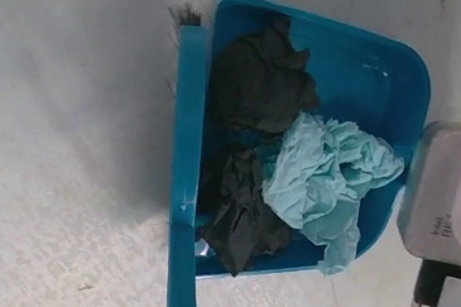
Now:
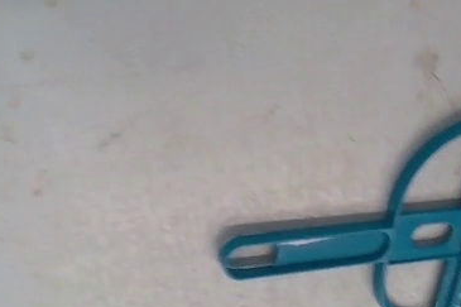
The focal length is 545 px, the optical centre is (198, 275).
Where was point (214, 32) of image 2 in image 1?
out of view
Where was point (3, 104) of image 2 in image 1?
out of view
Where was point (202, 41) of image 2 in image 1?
out of view
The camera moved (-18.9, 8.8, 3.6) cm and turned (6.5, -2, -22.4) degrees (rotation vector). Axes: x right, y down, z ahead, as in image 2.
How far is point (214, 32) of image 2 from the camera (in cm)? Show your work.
In image 1: out of view, so can't triangulate
Estimated depth ≈ 18.2 cm
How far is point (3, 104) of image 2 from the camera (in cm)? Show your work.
In image 1: out of view, so can't triangulate
Estimated depth ≈ 17.9 cm
